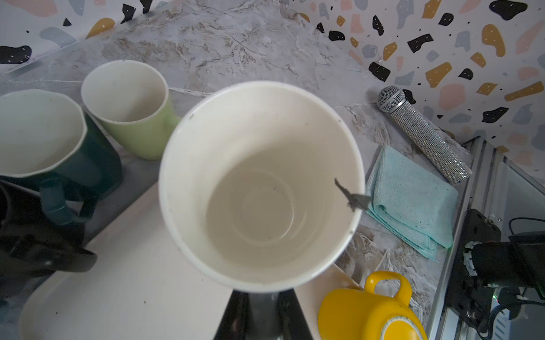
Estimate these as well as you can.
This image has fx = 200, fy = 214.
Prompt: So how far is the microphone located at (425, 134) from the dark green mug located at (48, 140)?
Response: 58.7 cm.

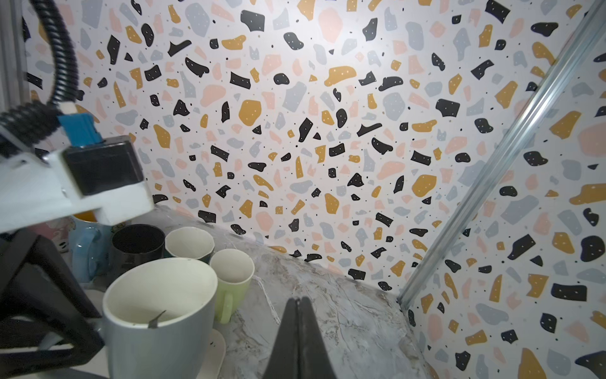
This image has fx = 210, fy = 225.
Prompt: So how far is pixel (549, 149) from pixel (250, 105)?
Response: 68.6 cm.

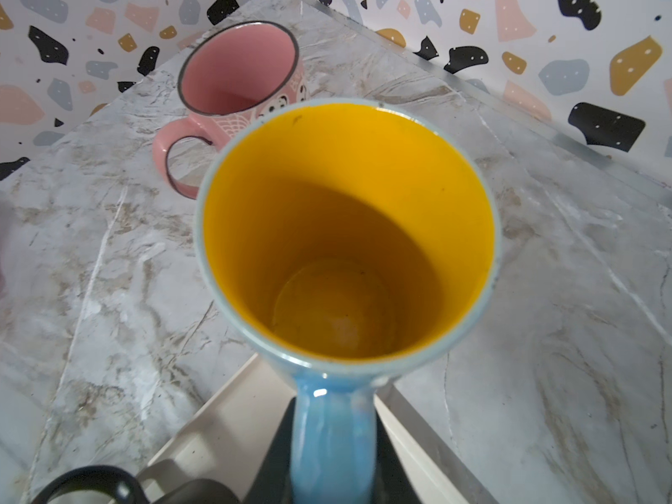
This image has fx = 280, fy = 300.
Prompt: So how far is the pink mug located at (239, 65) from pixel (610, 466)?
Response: 36.6 cm.

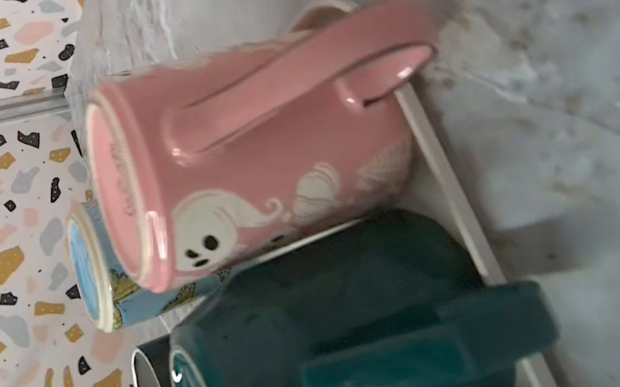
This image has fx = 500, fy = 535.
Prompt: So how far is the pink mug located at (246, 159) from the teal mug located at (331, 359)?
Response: 6.7 cm.

